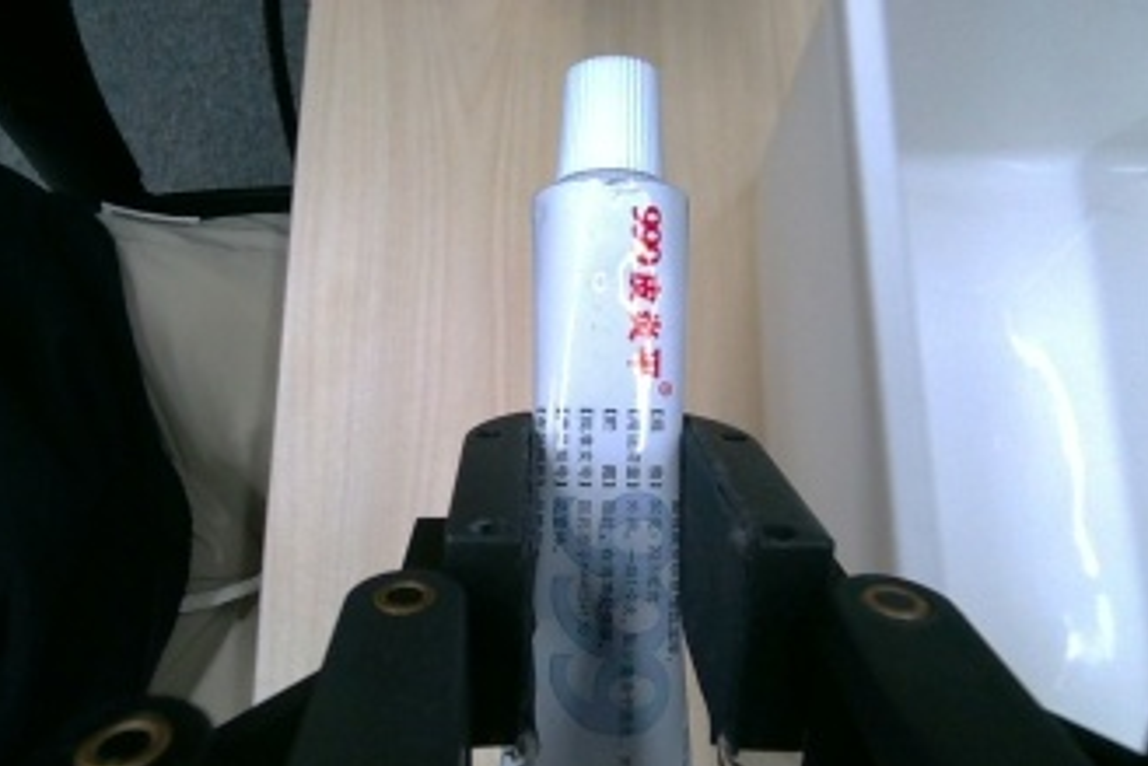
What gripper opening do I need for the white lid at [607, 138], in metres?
0.014 metres
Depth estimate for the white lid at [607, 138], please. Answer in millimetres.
111 millimetres
